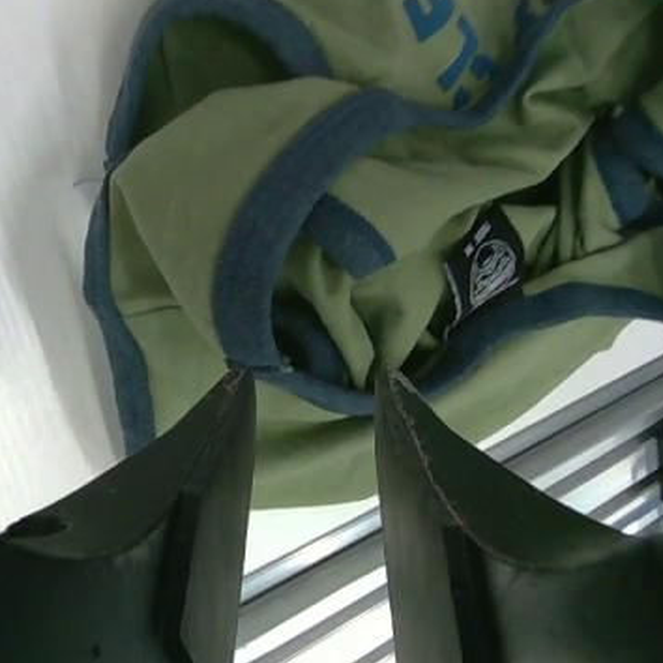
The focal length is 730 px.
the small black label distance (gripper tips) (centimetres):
12.5
